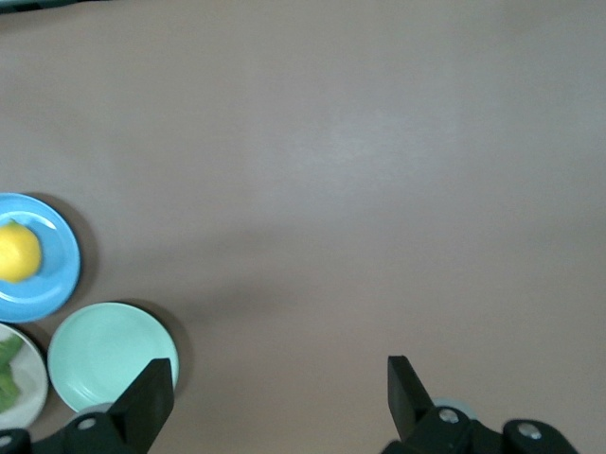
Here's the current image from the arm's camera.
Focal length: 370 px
Query: How far is the lemon at 18,252 from me, looking through this camera? Use centimeters. Roughly is fine.
Result: 52
Query: From the camera, how far is the spot at pixel 257,24? Use centimeters. Roughly is fine.
Result: 54
Query: In this picture, how far from the camera is the spot at pixel 347,326? Use centimeters. Roughly is fine.
Result: 59
Query: Tell me the distance between the camera and the spot at pixel 78,242. Use centimeters. Roughly is fine.
Result: 57
Query: What is the distance between the camera and the spot at pixel 200,95? Use centimeters. Roughly is fine.
Result: 55
Query: Given 93 cm, is the spot at pixel 193,155 nearer the camera than that? True or false?
Result: true
